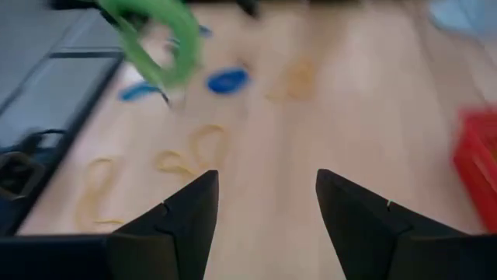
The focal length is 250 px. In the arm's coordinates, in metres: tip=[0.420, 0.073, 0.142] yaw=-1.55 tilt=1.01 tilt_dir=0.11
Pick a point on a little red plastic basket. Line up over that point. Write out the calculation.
Little red plastic basket: at (475, 152)
Where the gripper would land: (282, 258)
Error right in the picture ≈ 0.180 m
Error up in the picture ≈ 0.073 m
Picture right, in the arm's axes = (cos(yaw), sin(yaw)) = (cos(-1.55), sin(-1.55)) = (0.021, -1.000)
Picture up, in the arm's axes = (-sin(yaw), cos(yaw)) = (1.000, 0.021)
Move = error right * picture right + error up * picture up = 0.180 * (0.021, -1.000) + 0.073 * (1.000, 0.021) = (0.077, -0.178) m
Target = tip + move = (0.420, 0.073) + (0.077, -0.178) = (0.497, -0.105) m
Length of the move = sqrt(0.077^2 + (-0.178)^2) = 0.194 m
Lined up before moving (within 0.02 m)? 0.194 >= 0.02, so no
